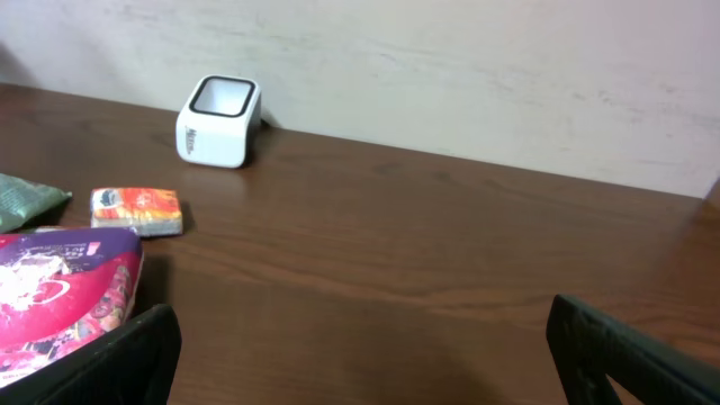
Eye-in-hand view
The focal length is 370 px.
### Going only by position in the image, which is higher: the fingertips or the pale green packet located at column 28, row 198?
the pale green packet located at column 28, row 198

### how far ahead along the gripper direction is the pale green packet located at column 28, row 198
221 mm

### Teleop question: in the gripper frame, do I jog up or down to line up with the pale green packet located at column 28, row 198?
down

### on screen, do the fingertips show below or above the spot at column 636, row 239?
below

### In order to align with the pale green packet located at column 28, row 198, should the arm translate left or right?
left

